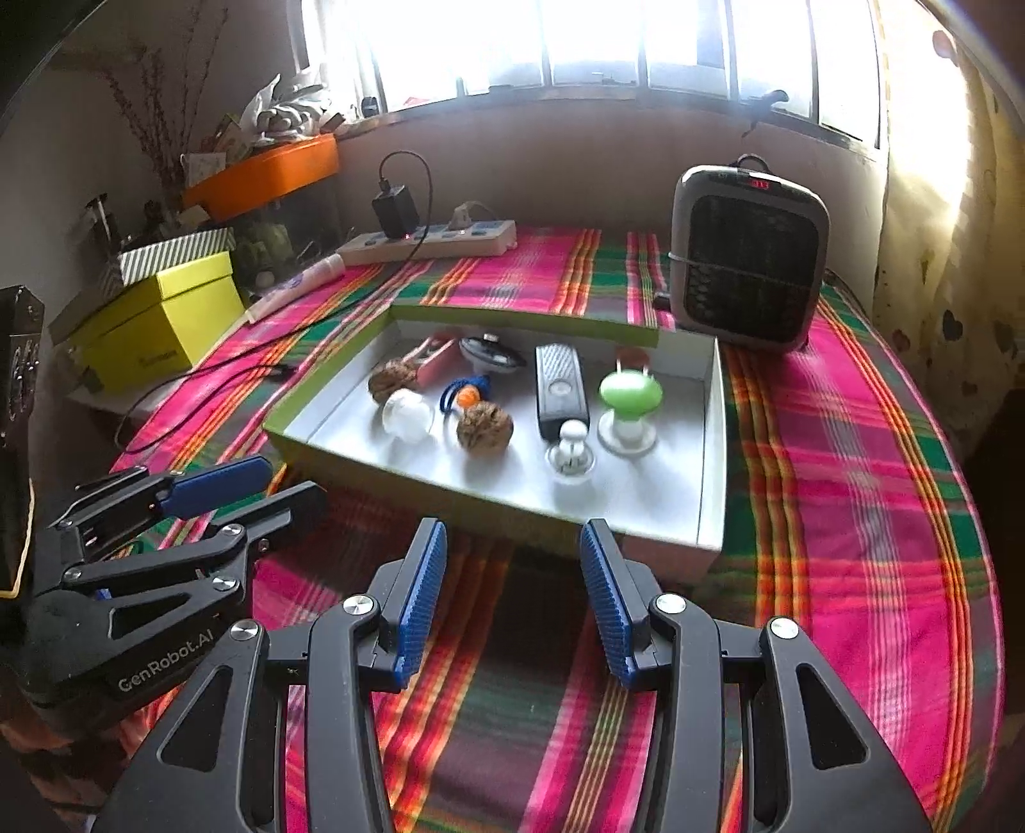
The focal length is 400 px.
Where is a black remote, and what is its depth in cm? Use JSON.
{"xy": [560, 383], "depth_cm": 21.6}
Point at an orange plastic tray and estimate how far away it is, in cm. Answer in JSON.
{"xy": [279, 172], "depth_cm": 40.2}
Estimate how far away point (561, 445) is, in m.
0.187
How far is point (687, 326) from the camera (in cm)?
27.0
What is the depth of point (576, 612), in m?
0.149
